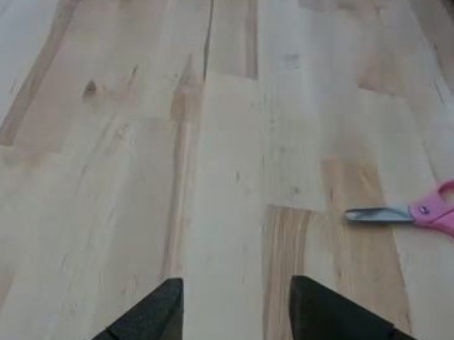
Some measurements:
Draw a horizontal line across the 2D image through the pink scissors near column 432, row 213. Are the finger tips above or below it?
below
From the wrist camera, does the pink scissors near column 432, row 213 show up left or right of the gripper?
right
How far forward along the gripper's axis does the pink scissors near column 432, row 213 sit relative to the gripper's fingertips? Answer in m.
0.154
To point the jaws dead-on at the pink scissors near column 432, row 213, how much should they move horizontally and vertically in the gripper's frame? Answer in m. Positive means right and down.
[0.140, 0.029]
